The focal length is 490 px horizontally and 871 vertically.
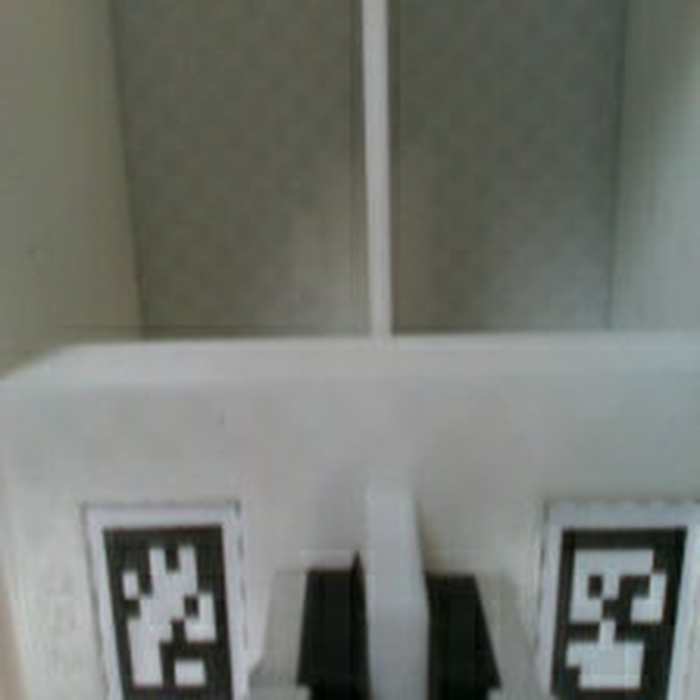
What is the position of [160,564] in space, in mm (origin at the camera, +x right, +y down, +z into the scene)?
(-28, 18, 71)

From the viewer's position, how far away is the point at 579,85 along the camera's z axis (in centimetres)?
12.1

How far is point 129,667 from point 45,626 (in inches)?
0.49

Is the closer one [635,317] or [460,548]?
[460,548]

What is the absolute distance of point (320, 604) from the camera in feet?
0.219

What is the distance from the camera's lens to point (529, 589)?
2.80 inches

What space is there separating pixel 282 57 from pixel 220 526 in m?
0.074

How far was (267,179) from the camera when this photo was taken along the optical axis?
12.6cm

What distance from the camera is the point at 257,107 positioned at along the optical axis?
12.3 cm

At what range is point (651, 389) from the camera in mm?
66

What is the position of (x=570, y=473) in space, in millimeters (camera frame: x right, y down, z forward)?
(30, 10, 68)

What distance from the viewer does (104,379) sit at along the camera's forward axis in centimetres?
6.7

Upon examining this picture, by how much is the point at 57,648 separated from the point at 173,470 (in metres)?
0.025

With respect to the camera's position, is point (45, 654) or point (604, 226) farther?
point (604, 226)

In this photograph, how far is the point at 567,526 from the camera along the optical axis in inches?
2.73

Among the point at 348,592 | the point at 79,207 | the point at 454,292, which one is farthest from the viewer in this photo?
the point at 454,292

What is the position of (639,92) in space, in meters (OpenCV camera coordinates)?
(0.065, -0.032, 0.113)

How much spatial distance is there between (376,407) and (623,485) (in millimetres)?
35

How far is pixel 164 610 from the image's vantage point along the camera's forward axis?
0.237ft

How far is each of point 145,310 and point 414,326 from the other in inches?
2.83

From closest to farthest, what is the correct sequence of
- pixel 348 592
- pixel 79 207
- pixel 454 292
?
pixel 348 592 → pixel 79 207 → pixel 454 292

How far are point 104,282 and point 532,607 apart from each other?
0.100 metres

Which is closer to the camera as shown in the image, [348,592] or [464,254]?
[348,592]
